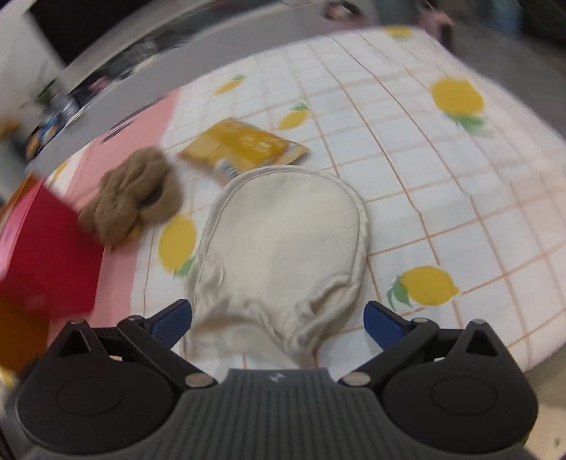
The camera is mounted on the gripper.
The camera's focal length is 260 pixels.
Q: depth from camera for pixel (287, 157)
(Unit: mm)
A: Approx. 238 mm.
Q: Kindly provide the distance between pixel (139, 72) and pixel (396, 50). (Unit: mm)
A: Approx. 1578 mm.
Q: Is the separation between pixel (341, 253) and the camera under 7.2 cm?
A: No.
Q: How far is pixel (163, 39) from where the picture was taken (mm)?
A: Approx. 1308 mm.
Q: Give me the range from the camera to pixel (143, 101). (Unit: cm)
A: Approx. 143.7 cm.
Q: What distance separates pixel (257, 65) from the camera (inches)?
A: Approx. 15.9 in.
